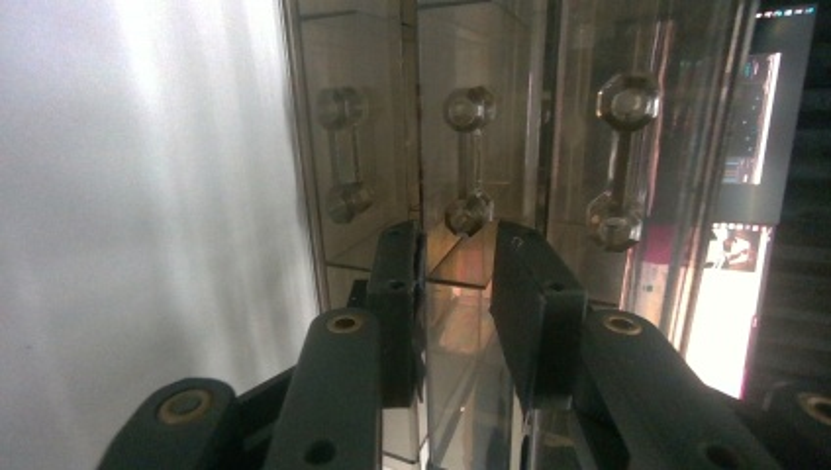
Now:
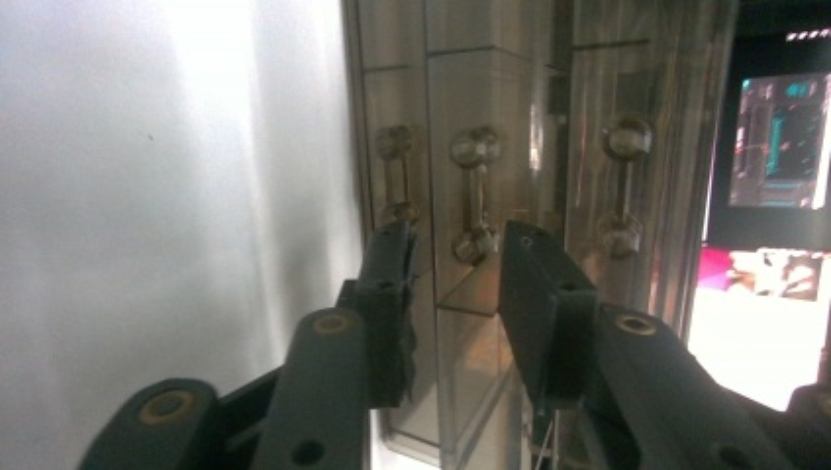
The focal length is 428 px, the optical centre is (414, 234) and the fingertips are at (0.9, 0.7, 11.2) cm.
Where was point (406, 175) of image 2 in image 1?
[356, 148]
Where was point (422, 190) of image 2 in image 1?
[378, 167]
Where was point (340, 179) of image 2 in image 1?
[279, 152]
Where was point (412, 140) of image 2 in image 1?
[363, 105]
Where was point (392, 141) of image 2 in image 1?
[338, 107]
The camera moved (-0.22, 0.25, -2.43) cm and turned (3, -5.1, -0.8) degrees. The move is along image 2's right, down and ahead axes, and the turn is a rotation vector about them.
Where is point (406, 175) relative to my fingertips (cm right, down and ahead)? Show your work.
Match in image 1: (356, 148)
Lens distortion: small
Without the rotation = (356, 148) rotated by (-3, 5.1, 0.8) degrees = (396, 171)
Parallax in x = 396 − 406 = -10 px
Pixels from centre = 396 − 414 = -18 px
Depth = (focal length × move right − pixels from centre × move ahead) ÷ parallax = (428 × (-0.22) − (-18) × (-2.43)) ÷ (-10) = (-94.16 − 43.74) ÷ (-10) = -137.9 ÷ (-10) = 13.8 cm
Right of the camera = (x − centre x) × depth ÷ focal length = (406 − 414) × 13.8 ÷ 428 = -0.3 cm
Down from the camera = (y − centre y) × depth ÷ focal length = (175 − 234) × 13.8 ÷ 428 = -1.9 cm
From the fingertips = (right, down, depth) − fingertips = (-0.3, -1.9, 13.8) − (0.9, 0.7, 11.2) = (-1.2, -2.6, 2.6) cm
Would the fingertips close on that exact spot? no
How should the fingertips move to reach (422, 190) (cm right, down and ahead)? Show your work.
Match in image 1: (378, 167)
Lens distortion: small
Without the rotation = (378, 167) rotated by (-3, 5.1, 0.8) degrees = (417, 190)
Parallax in x = 417 − 422 = -5 px, too small to triangulate
Depth ≈ 13.5 cm
Right of the camera = (x − centre x) × depth ÷ focal length = (422 − 414) × 13.5 ÷ 428 = 0.3 cm
Down from the camera = (y − centre y) × depth ÷ focal length = (190 − 234) × 13.5 ÷ 428 = -1.4 cm
From the fingertips = (right, down, depth) − fingertips = (0.3, -1.4, 13.5) − (0.9, 0.7, 11.2) = (-0.6, -2.1, 2.3) cm
Would the fingertips close on that exact spot? no
